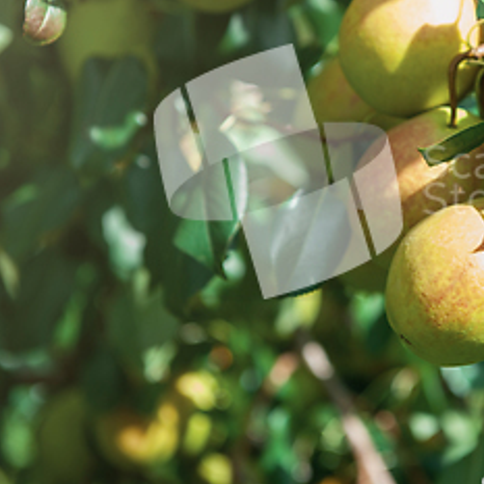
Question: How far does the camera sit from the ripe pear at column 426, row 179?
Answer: 502 mm

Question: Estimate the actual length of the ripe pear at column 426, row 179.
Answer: 94 mm

